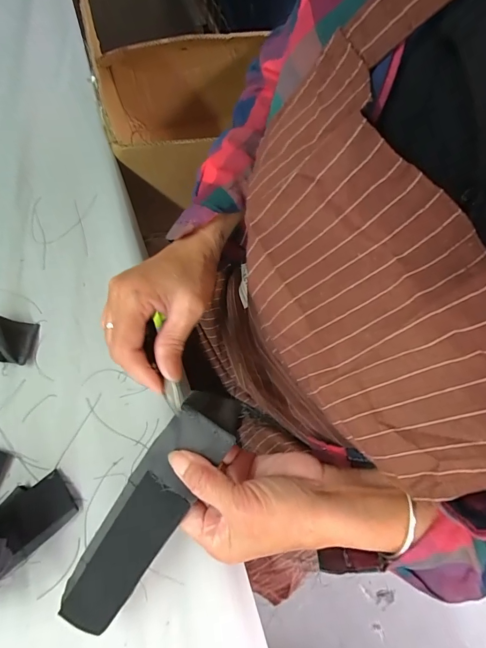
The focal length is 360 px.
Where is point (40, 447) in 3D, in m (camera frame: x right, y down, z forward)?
(-0.202, 0.120, 0.356)

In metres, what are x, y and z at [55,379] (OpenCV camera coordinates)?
(-0.198, 0.057, 0.370)

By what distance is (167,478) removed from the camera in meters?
0.263

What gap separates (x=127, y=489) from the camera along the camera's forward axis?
0.271 m

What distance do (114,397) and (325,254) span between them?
26.7cm

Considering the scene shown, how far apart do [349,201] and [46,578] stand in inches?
15.58

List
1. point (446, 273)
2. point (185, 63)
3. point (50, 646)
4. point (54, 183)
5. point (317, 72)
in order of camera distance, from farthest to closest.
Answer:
1. point (185, 63)
2. point (54, 183)
3. point (50, 646)
4. point (317, 72)
5. point (446, 273)

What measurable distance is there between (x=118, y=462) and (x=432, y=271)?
32.0 cm

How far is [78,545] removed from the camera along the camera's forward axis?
1.119 feet

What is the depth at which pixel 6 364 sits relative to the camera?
14.19 inches

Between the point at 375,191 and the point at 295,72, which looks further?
the point at 295,72

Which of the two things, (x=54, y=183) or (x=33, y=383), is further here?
(x=54, y=183)

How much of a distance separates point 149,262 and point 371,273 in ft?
0.521

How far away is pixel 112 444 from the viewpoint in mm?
361

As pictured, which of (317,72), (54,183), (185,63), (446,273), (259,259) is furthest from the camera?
(185,63)

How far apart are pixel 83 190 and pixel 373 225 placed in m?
0.375

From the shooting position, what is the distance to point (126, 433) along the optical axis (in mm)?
365

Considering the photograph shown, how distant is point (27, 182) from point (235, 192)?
0.294 metres

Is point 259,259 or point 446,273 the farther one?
point 259,259

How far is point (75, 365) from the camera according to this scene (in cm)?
37.4

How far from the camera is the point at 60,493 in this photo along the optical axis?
34.3cm

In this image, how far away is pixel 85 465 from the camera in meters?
0.356

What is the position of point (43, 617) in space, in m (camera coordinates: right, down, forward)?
(-0.173, 0.250, 0.328)
